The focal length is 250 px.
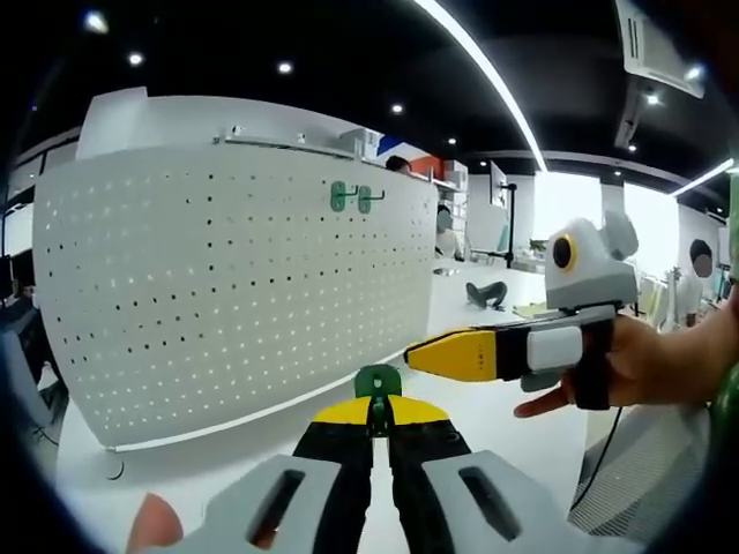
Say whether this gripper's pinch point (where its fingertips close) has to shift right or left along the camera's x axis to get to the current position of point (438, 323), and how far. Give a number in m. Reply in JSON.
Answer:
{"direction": "right", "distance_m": 0.187}

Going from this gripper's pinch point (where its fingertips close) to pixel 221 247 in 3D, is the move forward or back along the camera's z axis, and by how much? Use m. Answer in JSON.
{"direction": "forward", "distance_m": 0.111}

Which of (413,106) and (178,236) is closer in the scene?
(178,236)

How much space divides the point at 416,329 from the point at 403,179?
32.9 centimetres

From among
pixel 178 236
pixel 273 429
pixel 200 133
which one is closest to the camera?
pixel 178 236

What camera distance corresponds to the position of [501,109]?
2.55 m

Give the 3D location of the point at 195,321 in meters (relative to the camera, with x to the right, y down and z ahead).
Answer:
(-0.209, 0.045, 0.225)

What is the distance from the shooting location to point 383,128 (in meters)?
3.35

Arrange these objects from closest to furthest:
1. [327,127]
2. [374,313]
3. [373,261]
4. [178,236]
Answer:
[178,236]
[373,261]
[374,313]
[327,127]

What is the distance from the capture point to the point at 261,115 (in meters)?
2.09

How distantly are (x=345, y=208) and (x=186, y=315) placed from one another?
0.26 meters

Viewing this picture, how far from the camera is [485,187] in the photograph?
4.86 m

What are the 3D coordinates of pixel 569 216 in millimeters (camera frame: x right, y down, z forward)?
(4044, -1382, 3754)

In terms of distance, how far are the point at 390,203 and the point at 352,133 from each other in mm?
2818

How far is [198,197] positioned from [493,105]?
386.8 cm

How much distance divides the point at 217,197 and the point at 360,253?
233 millimetres

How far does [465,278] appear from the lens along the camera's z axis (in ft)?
4.41

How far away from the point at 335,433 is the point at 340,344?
0.33m

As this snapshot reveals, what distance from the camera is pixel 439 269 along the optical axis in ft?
4.90

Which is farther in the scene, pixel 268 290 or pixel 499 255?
pixel 499 255

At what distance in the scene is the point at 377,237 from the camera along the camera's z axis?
16.01 inches

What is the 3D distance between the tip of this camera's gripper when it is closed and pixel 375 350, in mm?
350

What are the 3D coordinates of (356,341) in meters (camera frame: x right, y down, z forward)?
(-0.034, 0.102, 0.419)

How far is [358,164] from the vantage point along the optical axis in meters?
0.35

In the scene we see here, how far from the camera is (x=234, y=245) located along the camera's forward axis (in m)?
0.25

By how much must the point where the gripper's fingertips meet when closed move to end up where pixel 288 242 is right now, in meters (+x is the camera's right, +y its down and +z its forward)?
(-0.110, -0.101, 0.172)

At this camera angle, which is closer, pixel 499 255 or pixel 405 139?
pixel 499 255
